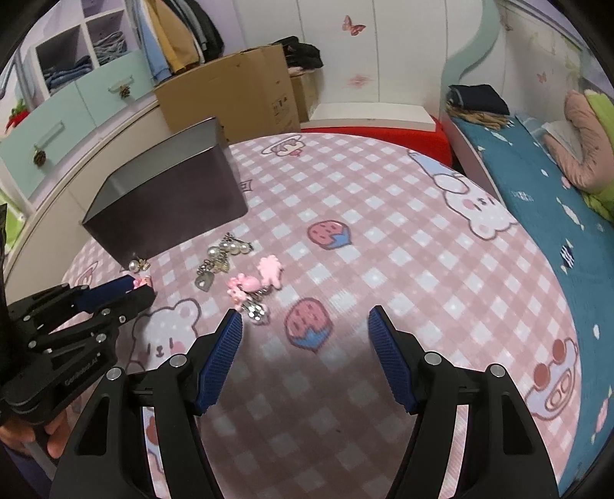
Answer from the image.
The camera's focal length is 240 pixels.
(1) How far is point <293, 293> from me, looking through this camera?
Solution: It's roughly 5.7 inches from the lens.
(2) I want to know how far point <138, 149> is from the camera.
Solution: 26.2 inches, roughly.
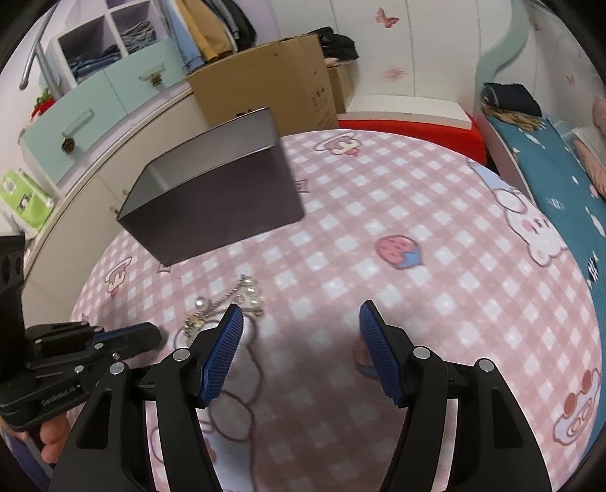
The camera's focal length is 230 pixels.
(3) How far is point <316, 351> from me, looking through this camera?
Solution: It's roughly 4.8 inches from the lens.
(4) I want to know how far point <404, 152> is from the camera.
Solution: 8.0 inches, roughly.
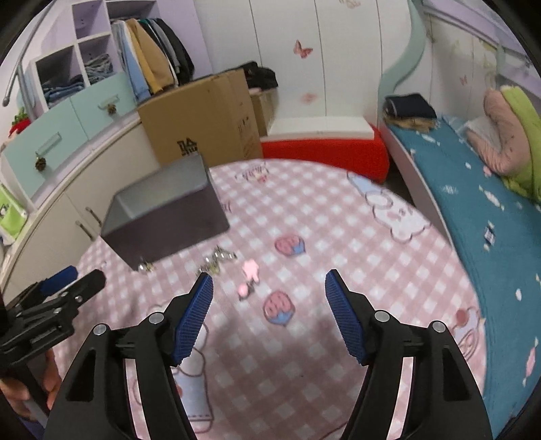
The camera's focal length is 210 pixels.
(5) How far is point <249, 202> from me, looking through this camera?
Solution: It's roughly 10.6 inches from the lens.
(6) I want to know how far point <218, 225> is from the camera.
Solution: 9.2 inches, roughly.
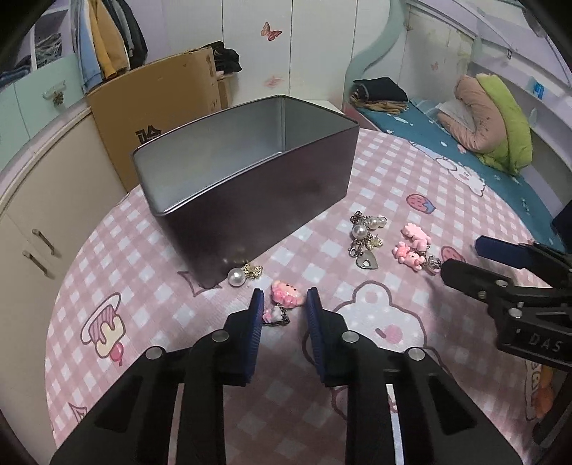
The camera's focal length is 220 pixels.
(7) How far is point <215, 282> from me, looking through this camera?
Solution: It's roughly 5.3 inches from the lens.
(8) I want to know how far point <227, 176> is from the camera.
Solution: 8.1 inches, roughly.
